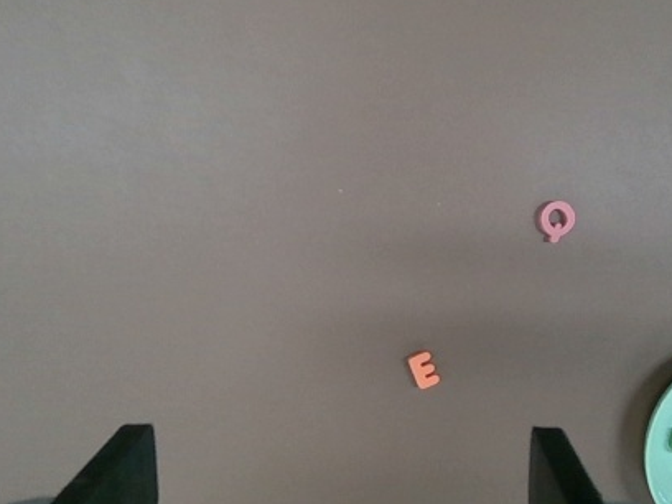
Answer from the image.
Query: how far apart the spot at (396, 4) and the spot at (88, 341)
Give it in centimeters. A rough figure will do. Spell it out.
Result: forty centimetres
Query: camera to the spot at (427, 287) distance pls
Give it in centimeters. A rough figure will do. Spell it out.
Result: fifty-eight centimetres
Query: Could you work out the distance between the spot at (488, 228) and the spot at (427, 287) in centimeters? A rough figure will do. Spell it out.
Result: eight centimetres
Query: camera to the spot at (396, 4) distance pls
Give it in centimeters. A rough figure will do. Spell it out.
Result: fifty-five centimetres
